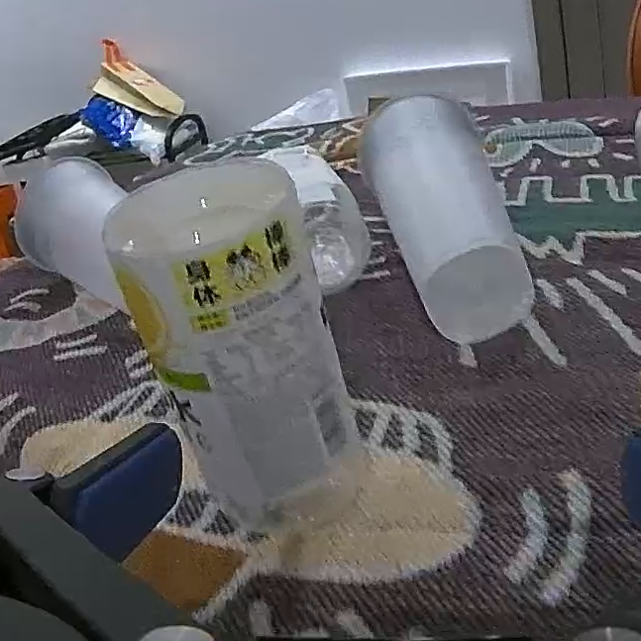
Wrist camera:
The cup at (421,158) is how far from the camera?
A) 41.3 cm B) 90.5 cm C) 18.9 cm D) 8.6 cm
A
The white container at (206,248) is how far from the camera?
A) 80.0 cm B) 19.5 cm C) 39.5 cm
B
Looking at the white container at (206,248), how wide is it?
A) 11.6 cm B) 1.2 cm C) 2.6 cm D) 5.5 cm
D
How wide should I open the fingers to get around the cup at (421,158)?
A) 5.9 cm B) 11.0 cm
A
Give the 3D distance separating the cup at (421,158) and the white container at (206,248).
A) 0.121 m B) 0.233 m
B
